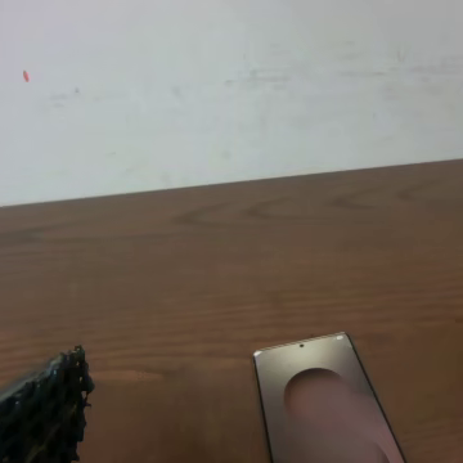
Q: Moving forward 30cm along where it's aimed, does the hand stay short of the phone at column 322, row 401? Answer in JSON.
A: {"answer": false}
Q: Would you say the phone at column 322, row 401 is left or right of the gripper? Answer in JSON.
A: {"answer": "right"}
